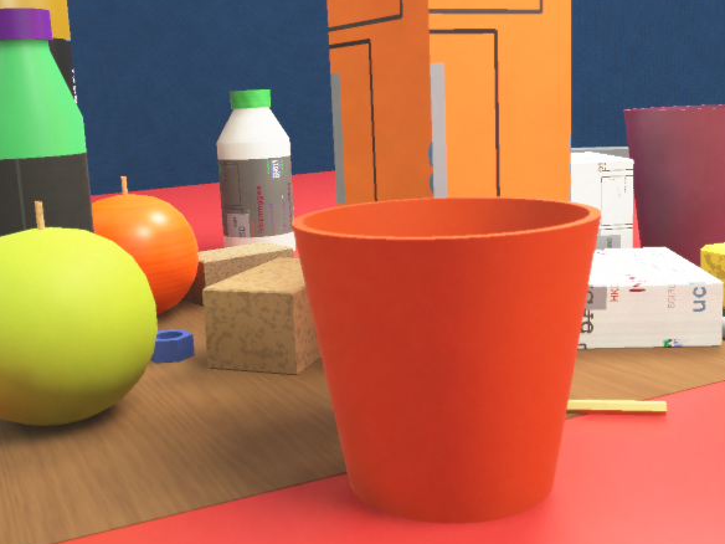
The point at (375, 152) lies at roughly 36 cm from the camera.
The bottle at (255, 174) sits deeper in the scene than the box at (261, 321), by 28 cm.
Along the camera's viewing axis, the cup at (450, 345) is 22 cm out.
